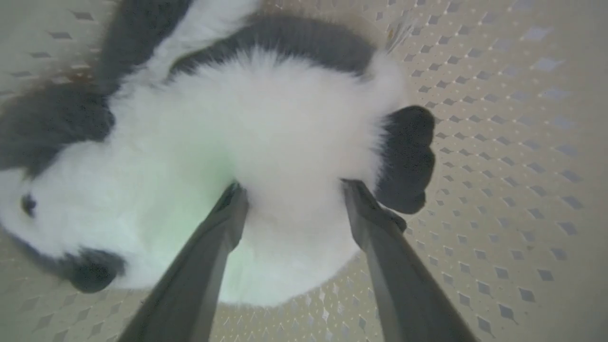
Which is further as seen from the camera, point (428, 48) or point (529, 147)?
point (428, 48)

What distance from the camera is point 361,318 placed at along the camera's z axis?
0.500ft

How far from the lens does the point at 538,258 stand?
0.358 feet

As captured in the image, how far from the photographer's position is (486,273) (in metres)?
0.129

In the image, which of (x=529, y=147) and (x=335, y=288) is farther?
(x=335, y=288)

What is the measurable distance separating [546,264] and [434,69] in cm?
12.3

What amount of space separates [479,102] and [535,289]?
10.1 centimetres

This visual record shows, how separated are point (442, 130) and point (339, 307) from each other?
0.492ft

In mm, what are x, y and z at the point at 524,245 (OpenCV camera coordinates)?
(119, 42, 118)

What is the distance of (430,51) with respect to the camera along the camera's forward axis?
143 mm

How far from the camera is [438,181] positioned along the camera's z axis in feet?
0.605

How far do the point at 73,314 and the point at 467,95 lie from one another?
0.271 metres

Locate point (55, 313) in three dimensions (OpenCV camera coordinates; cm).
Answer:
(-14.0, 8.4, 12.3)

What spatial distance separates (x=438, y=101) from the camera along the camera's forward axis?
15.8cm

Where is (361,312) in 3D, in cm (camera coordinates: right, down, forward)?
(4.1, 10.0, 15.6)

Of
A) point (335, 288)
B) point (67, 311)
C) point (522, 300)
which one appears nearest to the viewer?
point (522, 300)

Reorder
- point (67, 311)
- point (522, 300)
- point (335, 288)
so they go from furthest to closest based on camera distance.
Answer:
point (335, 288) > point (67, 311) > point (522, 300)

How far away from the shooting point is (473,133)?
0.472 feet

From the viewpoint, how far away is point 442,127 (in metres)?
0.165

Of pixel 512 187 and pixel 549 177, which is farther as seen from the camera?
pixel 512 187

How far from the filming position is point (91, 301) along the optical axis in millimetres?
140

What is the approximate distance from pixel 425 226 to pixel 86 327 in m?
0.238

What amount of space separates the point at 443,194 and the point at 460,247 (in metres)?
0.043
